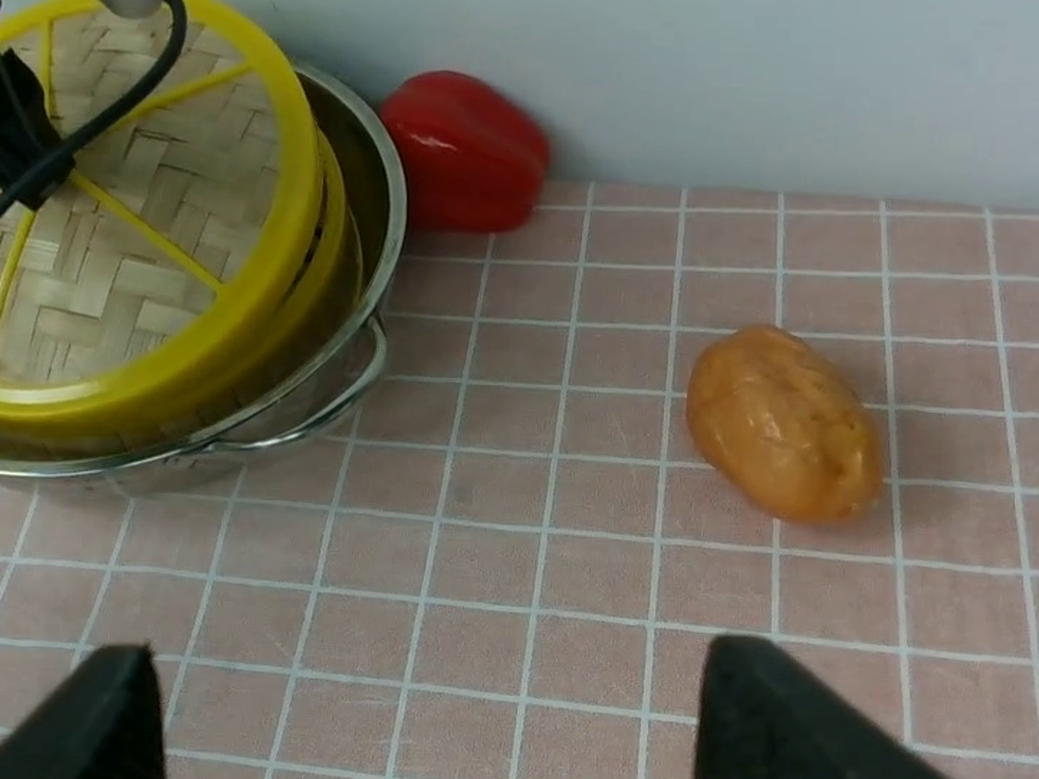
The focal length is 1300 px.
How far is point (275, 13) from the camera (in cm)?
66.8
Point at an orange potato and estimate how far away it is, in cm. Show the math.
Position in the image: (783, 424)
Opposite edges: (703, 350), (870, 506)
Size in pixels = √((870 − 703)² + (506 − 350)²) = 229 px
Actual size ≈ 9.3 cm
Depth = focal length × actual size ÷ size in pixels = 1300 × 9.3 ÷ 229 = 52.8 cm
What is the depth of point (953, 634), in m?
0.516
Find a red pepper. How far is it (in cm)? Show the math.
Position in the image: (469, 150)
Opposite edges: (448, 70), (494, 232)
Size in pixels = √((494 − 448)² + (232 − 70)²) = 168 px
Actual size ≈ 8.5 cm
Depth = focal length × actual size ÷ size in pixels = 1300 × 8.5 ÷ 168 = 65.8 cm
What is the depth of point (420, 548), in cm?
57.8
